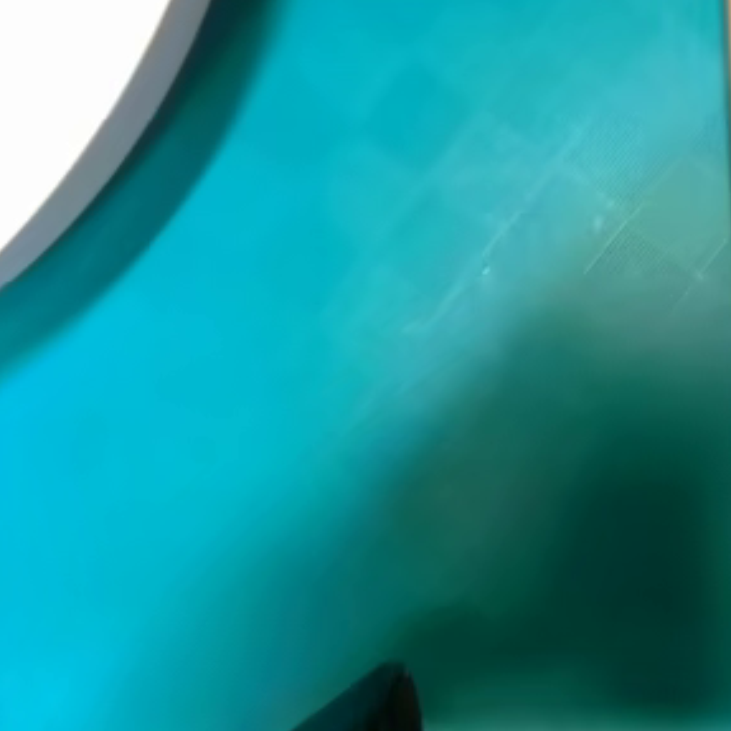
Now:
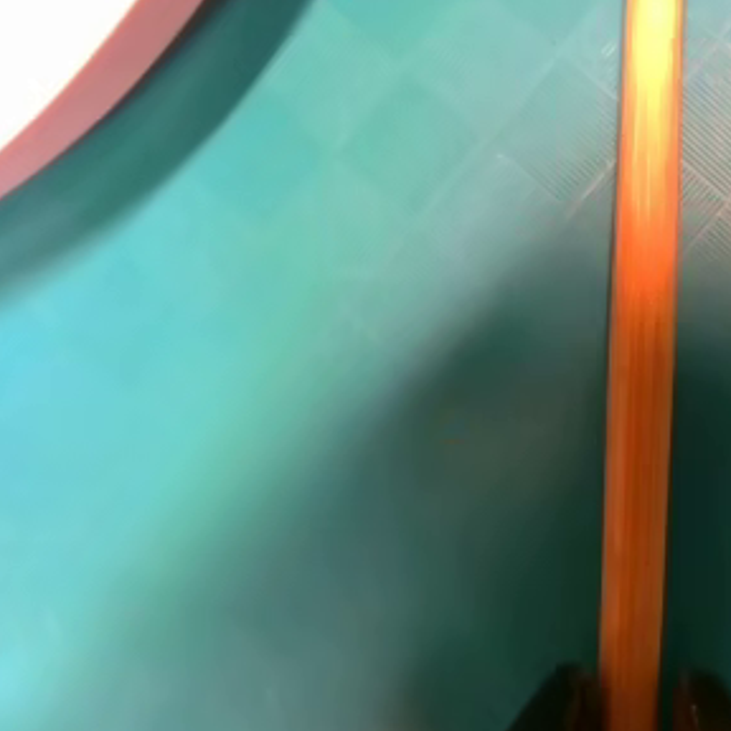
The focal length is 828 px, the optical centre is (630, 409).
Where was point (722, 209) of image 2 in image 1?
[565, 297]
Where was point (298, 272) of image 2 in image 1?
[217, 365]
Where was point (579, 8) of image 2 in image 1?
[441, 142]
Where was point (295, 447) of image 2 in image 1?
[219, 512]
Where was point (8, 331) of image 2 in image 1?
out of view
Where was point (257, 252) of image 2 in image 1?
[182, 350]
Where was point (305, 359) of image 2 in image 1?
[226, 437]
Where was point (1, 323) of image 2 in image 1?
out of view
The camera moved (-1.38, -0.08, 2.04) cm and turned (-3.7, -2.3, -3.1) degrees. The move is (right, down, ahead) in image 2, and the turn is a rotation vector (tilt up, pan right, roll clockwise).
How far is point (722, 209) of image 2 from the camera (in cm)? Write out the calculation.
Same point in image 1: (565, 297)
Lens distortion: small
With the camera's turn undone = (565, 297) rotated by (3.7, 2.3, 3.1) degrees = (605, 240)
Shift in x = 605 - 722 = -117 px
Pixels from centre = 605 - 630 = -25 px
Depth = (focal length · move right - pixels from centre · move ahead) / shift = (828 · (-1.38) - (-25) · 2.04) / (-117) = (-1142.64 - (-51)) / (-117) = -1091.64 / (-117) = 9.3 cm
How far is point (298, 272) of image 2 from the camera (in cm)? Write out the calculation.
Same point in image 1: (217, 365)
Lens distortion: small
With the camera's turn undone = (217, 365) rotated by (3.7, 2.3, 3.1) degrees = (260, 291)
Shift in x = 260 - 298 = -38 px
Pixels from centre = 260 - 630 = -370 px
Depth = (focal length · move right - pixels from centre · move ahead) / shift = (828 · (-1.38) - (-370) · 2.04) / (-38) = (-1142.64 - (-754.8)) / (-38) = -387.84 / (-38) = 10.2 cm
